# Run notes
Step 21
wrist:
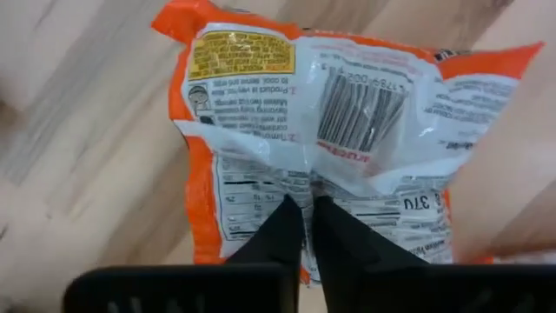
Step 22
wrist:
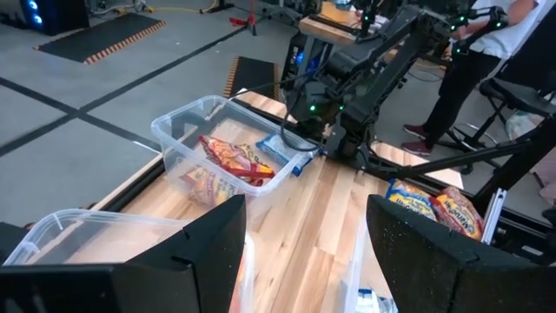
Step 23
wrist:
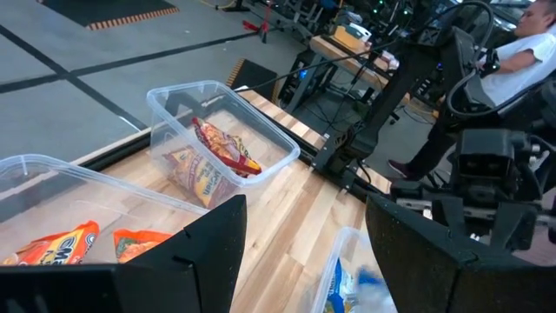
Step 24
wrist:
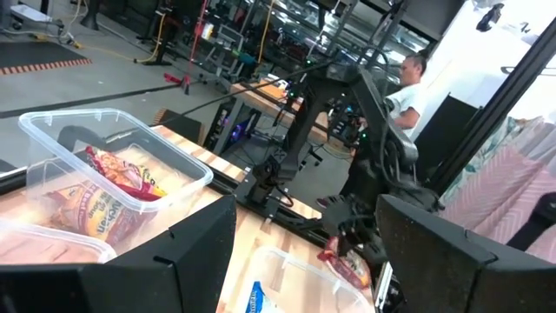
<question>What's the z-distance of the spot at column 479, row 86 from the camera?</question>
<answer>445.0cm</answer>
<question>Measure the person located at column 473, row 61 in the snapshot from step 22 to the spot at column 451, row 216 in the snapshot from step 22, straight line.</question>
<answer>193.5cm</answer>
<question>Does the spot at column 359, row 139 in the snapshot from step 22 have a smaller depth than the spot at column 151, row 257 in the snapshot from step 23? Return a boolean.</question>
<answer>False</answer>
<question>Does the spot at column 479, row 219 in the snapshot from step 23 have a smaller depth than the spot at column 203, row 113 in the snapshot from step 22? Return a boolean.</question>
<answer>True</answer>
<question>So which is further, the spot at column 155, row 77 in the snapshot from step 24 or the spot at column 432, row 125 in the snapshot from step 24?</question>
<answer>The spot at column 432, row 125 in the snapshot from step 24</answer>
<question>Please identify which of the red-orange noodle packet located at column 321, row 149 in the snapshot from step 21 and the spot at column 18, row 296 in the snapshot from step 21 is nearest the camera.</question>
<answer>The red-orange noodle packet located at column 321, row 149 in the snapshot from step 21</answer>
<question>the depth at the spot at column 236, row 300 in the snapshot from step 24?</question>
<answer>50.2cm</answer>
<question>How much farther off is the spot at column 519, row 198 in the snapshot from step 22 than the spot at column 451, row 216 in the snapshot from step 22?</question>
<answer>180.8cm</answer>
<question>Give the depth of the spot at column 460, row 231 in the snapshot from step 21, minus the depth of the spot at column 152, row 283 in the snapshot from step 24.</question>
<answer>10.3cm</answer>
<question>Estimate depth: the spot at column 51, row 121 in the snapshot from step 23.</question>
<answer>150.2cm</answer>
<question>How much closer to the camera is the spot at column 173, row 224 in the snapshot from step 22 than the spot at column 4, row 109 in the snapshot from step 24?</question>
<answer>146.4cm</answer>
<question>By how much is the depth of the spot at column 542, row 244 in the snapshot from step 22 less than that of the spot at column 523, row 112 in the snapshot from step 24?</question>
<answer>282.0cm</answer>
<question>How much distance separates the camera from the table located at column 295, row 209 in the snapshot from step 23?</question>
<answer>65.8cm</answer>
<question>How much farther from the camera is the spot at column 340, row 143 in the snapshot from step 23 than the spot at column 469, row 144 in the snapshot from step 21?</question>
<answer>65.3cm</answer>
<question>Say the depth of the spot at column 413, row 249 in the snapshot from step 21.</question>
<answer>10.6cm</answer>
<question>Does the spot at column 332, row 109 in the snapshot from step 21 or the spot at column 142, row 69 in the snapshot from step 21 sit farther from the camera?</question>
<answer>The spot at column 142, row 69 in the snapshot from step 21</answer>
